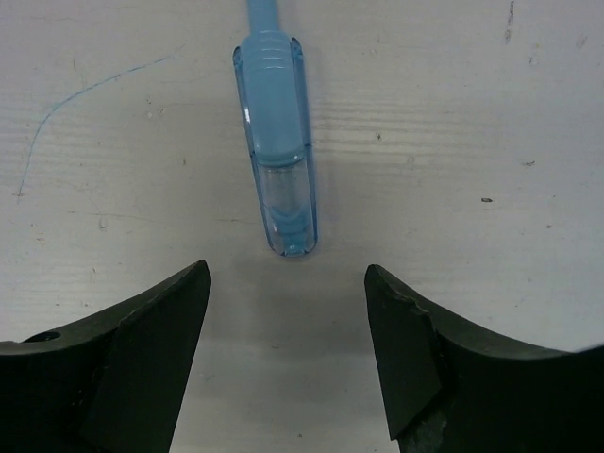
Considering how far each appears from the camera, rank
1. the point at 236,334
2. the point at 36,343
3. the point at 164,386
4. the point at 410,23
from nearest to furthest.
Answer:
the point at 36,343
the point at 164,386
the point at 410,23
the point at 236,334

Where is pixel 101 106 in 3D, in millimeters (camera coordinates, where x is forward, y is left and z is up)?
(156, 86, 54)

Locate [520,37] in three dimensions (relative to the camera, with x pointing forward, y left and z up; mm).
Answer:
(143, -85, 76)

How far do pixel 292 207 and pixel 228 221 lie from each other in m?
0.03

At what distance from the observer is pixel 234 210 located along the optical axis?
15.9 cm

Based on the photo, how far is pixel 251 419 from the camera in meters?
0.17

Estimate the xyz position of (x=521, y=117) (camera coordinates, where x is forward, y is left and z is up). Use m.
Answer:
(0.147, -0.088, 0.046)

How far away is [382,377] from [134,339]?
77 millimetres

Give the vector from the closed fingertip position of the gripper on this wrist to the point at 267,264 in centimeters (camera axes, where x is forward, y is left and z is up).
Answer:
(1.2, 0.9, 0.2)

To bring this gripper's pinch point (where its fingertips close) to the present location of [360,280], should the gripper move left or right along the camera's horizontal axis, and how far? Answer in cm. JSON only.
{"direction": "right", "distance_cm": 3.2}

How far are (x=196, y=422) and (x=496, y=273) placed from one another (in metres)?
0.15

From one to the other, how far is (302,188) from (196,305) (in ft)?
0.20

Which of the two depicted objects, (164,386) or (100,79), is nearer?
(164,386)

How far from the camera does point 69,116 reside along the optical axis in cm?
15.7

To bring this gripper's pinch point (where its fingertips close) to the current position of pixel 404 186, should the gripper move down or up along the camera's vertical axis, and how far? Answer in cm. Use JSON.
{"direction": "up", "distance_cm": 3.6}

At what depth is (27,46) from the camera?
0.15 meters

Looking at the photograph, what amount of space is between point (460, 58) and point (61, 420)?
0.17m

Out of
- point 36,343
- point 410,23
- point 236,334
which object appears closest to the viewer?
point 36,343

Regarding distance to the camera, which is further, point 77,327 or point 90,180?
point 90,180

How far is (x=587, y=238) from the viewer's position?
15.2 centimetres

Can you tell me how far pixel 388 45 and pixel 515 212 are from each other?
0.281 feet

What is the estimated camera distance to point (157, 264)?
165 mm

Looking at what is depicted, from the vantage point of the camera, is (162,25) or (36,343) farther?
(162,25)

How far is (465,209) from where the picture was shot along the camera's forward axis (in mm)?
153

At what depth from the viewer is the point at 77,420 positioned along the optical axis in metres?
0.07

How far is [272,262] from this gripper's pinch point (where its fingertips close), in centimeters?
1.4

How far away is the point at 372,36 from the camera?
0.478 feet
